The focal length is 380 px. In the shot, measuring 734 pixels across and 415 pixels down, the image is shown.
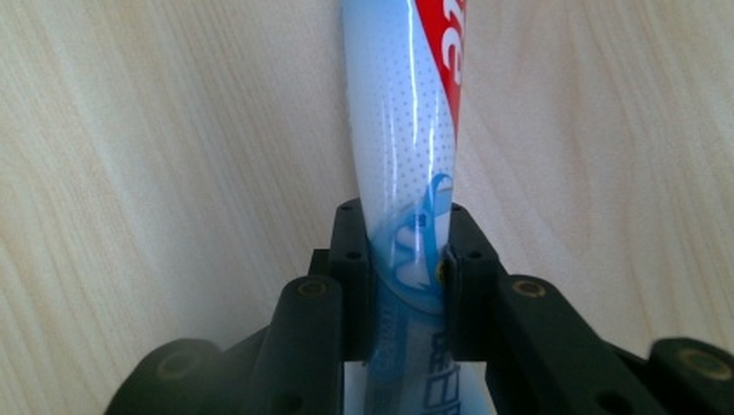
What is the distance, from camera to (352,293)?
0.08 metres

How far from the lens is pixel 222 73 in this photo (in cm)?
11.9

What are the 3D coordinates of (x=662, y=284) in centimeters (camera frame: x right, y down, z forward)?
(9.9, 2.6, 12.5)

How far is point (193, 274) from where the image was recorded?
0.402 ft

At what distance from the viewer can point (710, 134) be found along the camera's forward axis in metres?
0.12

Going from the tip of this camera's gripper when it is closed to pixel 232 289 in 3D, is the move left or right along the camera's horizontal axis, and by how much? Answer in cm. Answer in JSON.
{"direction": "left", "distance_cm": 5.3}

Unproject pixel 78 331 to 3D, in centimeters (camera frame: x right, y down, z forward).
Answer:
(-9.5, 4.1, 12.3)

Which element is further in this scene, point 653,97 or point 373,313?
point 653,97

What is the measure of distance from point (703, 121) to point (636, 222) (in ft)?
0.13

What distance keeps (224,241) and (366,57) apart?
0.08 metres

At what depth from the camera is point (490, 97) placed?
12.0cm

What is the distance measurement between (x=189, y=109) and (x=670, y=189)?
15.9cm

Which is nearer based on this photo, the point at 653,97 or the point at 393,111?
the point at 393,111

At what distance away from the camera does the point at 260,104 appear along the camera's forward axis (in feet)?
0.39

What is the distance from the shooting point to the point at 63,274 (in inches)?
4.81

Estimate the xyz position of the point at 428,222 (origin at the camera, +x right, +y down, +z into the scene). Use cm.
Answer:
(1.3, 0.3, 8.0)

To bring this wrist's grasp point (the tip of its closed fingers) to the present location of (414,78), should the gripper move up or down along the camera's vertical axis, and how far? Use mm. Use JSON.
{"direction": "up", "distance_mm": 33}

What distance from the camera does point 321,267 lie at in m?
0.08

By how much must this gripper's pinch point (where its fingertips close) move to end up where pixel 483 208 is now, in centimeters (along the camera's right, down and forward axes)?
(2.9, -0.6, 1.0)

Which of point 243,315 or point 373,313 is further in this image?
point 243,315

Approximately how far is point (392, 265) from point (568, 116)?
0.08 m

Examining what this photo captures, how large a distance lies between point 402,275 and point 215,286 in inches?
2.85

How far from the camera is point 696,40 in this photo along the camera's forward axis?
4.70 inches

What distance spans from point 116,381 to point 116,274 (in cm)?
3.6

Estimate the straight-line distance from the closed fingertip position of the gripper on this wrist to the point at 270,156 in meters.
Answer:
0.05
